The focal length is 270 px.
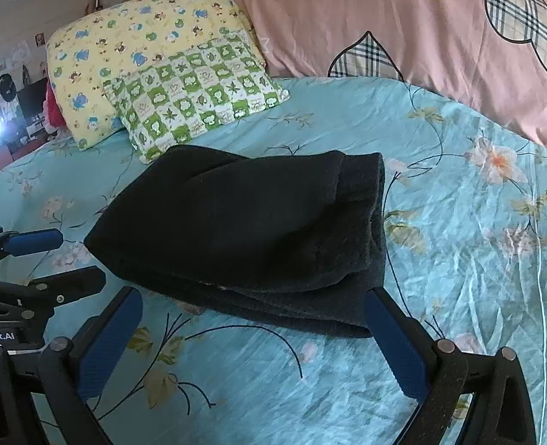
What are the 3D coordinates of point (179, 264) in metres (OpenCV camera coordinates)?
(-0.064, 0.029, 0.171)

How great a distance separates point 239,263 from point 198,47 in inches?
21.16

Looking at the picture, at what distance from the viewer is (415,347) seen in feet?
0.230

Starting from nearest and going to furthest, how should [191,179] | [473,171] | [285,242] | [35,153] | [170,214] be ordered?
1. [285,242]
2. [170,214]
3. [191,179]
4. [473,171]
5. [35,153]

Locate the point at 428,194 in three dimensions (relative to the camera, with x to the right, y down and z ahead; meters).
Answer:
(0.176, -0.030, 0.261)

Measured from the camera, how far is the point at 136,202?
21.2 centimetres

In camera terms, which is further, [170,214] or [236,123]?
[236,123]

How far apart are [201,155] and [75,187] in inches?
12.81

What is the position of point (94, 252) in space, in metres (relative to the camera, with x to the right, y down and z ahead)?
(-0.163, 0.029, 0.203)

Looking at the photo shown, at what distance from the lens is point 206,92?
18.52 inches

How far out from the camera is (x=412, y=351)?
0.230ft

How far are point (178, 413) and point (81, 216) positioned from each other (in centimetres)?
32.0

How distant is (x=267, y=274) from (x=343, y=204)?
66mm

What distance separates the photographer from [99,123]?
17.89 inches

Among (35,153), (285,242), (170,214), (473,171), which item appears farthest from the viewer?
(35,153)

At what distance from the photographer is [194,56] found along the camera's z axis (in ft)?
1.538

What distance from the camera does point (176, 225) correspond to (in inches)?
7.40

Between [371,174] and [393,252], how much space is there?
8.0cm

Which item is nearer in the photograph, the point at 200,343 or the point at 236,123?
the point at 200,343

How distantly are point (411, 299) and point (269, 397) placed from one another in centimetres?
12.5

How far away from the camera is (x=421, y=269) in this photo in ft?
0.639

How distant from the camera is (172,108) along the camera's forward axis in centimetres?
44.4

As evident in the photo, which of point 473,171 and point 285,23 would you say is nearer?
point 473,171
